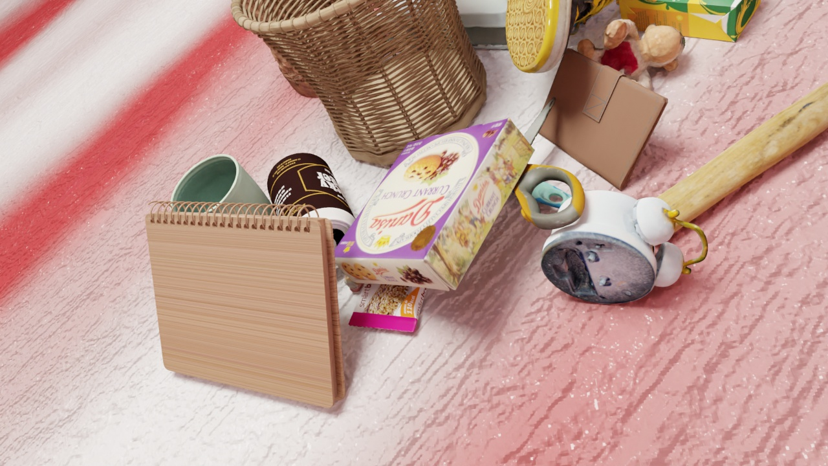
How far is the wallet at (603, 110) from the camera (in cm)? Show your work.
Edge pixels: (548, 92), (647, 142)
Physical size ≈ 10.0 cm
Size in the image = sqrt((647 - 548)^2 + (142 - 92)^2) = 111 px
Focal length ≈ 590 px
Depth = focal length * physical size / size in the image = 590 * 10.0 / 111 = 53.2 cm
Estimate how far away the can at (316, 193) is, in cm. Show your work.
Edge pixels: (272, 167), (354, 220)
Physical size ≈ 9.9 cm
Size in the image = sqrt((354 - 272)^2 + (220 - 167)^2) = 98 px
Depth = focal length * physical size / size in the image = 590 * 9.9 / 98 = 59.6 cm
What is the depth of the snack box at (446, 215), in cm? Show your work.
Edge pixels: (502, 119), (388, 284)
Physical size ≈ 17.3 cm
Size in the image = sqrt((502 - 388)^2 + (284 - 119)^2) = 201 px
Depth = focal length * physical size / size in the image = 590 * 17.3 / 201 = 50.8 cm
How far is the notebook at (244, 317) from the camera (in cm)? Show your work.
Edge pixels: (247, 204), (247, 390)
Physical size ≈ 16.8 cm
Size in the image = 390 - 204 = 186 px
Depth = focal length * physical size / size in the image = 590 * 16.8 / 186 = 53.3 cm
